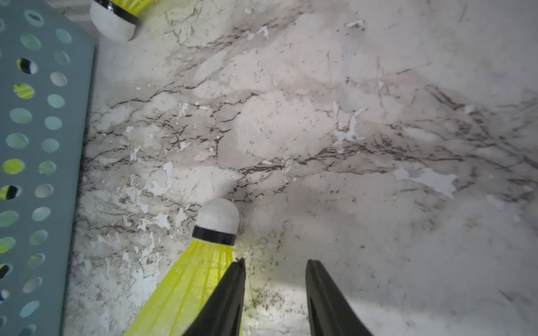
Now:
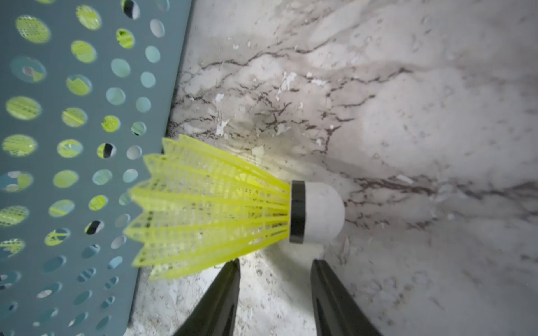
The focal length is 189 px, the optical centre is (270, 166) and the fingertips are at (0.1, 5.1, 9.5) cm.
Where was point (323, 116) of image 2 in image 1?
[211, 130]
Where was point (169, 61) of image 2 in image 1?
[76, 105]
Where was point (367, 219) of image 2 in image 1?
[250, 196]
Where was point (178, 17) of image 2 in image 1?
[81, 68]
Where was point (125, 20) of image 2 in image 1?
[22, 75]
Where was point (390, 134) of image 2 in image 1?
[253, 135]
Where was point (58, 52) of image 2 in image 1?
out of view
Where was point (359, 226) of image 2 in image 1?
[247, 202]
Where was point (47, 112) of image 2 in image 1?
out of view
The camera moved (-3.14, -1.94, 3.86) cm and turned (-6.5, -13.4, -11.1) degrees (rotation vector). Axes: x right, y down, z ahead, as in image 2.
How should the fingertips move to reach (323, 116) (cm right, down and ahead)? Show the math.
In image 1: (211, 130)
Lens distortion: small
Without the rotation = (211, 130) rotated by (6.5, 13.4, 11.1) degrees = (266, 103)
Parallax in x = 266 − 323 = -57 px
Pixels from centre = 266 − 270 = -4 px
Depth = (focal length × move right − pixels from centre × move ahead) ÷ parallax = (189 × (-3.14) − (-4) × 3.86) ÷ (-57) = (-593.46 − (-15.44)) ÷ (-57) = -578.02 ÷ (-57) = 10.1 cm
Right of the camera ≈ 2.9 cm
Down from the camera ≈ -2.5 cm
Offset = (right, down, depth) − fingertips = (2.9, -2.5, 10.1) − (0.1, 5.1, 9.5) = (2.8, -7.6, 0.6) cm
Between the fingers? no
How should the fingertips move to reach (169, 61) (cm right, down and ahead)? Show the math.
In image 1: (76, 105)
Lens distortion: small, but non-square pixels can throw off triangulation
Depth ≈ 12.8 cm
Right of the camera ≈ -6.8 cm
Down from the camera ≈ -6.7 cm
Offset = (right, down, depth) − fingertips = (-6.8, -6.7, 12.8) − (0.1, 5.1, 9.5) = (-6.9, -11.8, 3.3) cm
Between the fingers? no
